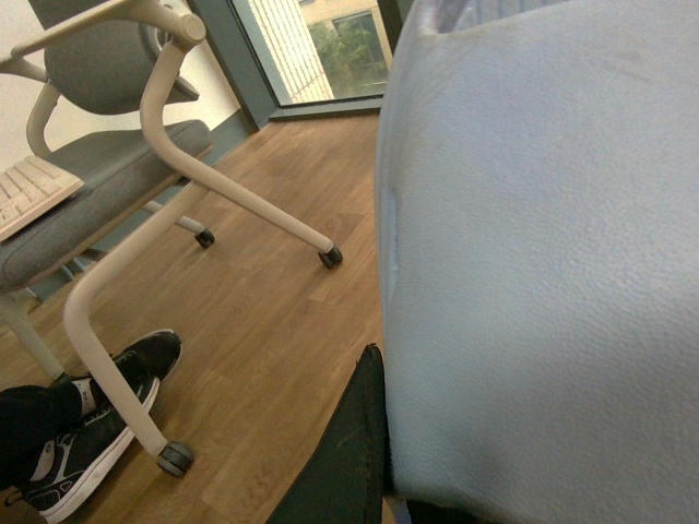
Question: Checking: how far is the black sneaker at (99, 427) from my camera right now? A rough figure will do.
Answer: roughly 75 cm

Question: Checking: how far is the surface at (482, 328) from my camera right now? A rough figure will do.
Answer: roughly 6 cm

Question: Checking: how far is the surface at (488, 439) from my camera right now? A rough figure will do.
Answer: roughly 6 cm

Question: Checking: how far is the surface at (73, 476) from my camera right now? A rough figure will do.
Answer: roughly 71 cm

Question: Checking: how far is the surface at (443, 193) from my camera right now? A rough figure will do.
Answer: roughly 7 cm

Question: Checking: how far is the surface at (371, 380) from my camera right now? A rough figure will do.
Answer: roughly 7 cm

